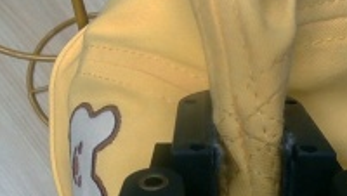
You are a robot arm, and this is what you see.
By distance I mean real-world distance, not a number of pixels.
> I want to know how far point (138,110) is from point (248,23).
5.0 cm
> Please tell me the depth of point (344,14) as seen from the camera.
10.9 cm
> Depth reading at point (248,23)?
8.7 cm
